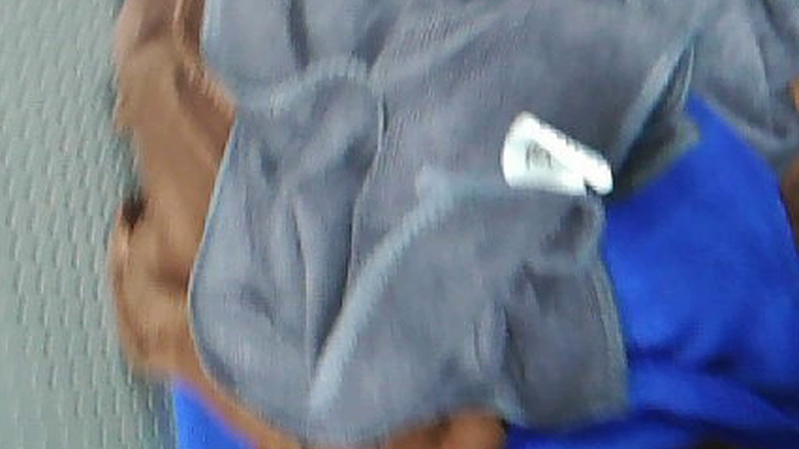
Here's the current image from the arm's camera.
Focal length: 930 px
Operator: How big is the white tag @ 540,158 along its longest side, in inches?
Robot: 1.1
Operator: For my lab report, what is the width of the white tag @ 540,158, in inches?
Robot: 0.6
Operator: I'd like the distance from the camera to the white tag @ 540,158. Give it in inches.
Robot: 9.5
